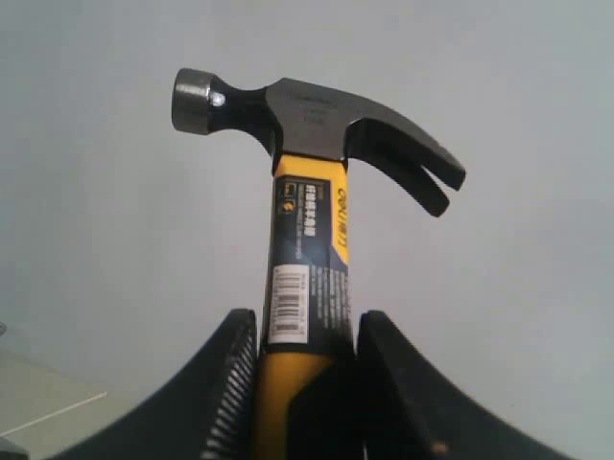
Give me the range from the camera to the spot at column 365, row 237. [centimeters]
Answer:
The spot at column 365, row 237 sits about 49.2 cm away.
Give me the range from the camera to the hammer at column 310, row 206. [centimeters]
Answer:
The hammer at column 310, row 206 sits about 12.9 cm away.
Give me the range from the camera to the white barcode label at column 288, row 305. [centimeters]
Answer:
The white barcode label at column 288, row 305 sits about 10.7 cm away.
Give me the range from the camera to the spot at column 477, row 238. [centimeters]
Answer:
The spot at column 477, row 238 sits about 44.0 cm away.
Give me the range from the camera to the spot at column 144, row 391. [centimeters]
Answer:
The spot at column 144, row 391 sits about 66.8 cm away.
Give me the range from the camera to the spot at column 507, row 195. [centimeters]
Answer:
The spot at column 507, row 195 sits about 42.5 cm away.
